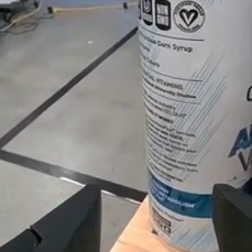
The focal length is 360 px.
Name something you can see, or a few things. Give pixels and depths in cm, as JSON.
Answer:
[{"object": "white cans", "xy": [209, 90], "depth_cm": 13.8}]

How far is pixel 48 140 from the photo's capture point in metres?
1.92

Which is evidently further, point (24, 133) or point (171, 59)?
point (24, 133)

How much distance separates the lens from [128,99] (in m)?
2.21

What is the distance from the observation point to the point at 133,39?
9.841 ft

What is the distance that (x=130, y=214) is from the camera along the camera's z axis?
4.783ft

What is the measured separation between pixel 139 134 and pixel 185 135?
5.749ft

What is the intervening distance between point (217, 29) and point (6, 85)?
2.52 m

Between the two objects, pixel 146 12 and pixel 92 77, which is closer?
pixel 146 12

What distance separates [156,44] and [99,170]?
158.8cm

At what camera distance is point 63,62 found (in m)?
2.72

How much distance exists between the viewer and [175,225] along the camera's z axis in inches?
7.46

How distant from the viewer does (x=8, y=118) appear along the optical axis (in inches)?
83.53

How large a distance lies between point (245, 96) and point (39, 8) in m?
4.05

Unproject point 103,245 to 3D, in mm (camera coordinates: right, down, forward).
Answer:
(-84, 456, 1337)

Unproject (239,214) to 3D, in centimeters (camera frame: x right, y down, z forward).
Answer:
(2.7, 2.1, 8.4)

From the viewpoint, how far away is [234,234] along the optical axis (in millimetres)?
87

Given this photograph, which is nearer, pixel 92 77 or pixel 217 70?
pixel 217 70
